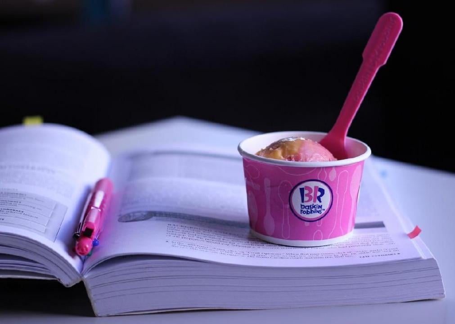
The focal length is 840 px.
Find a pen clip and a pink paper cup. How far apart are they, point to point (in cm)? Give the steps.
Pen clip: pixel (83, 216), depth ≈ 58.2 cm
Pink paper cup: pixel (301, 192), depth ≈ 54.3 cm
Gap across the image ≈ 14.9 cm
Depth gap = 58.2 - 54.3 = 3.9 cm
Distance = sqrt(gap across the image^2 + depth gap^2) = sqrt(14.9^2 + 3.9^2) = 15.4 cm
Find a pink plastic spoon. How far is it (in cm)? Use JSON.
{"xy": [363, 80], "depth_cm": 57.2}
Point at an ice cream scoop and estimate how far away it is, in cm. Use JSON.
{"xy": [297, 150], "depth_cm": 56.3}
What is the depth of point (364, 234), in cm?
57.6
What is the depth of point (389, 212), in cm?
61.3
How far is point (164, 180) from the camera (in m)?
0.665
